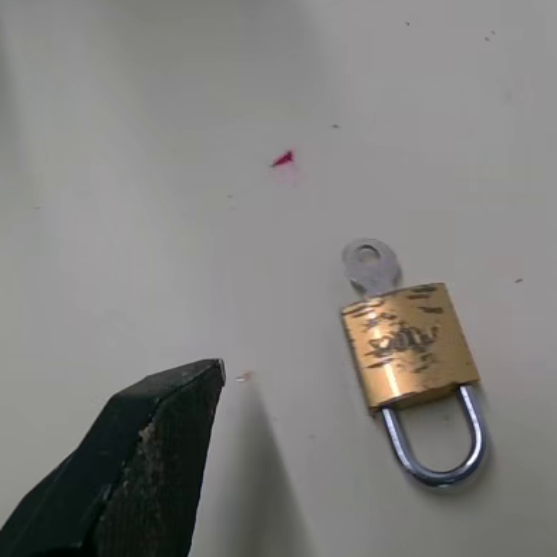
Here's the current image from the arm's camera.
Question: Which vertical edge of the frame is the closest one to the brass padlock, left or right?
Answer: right

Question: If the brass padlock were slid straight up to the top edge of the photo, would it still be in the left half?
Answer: no

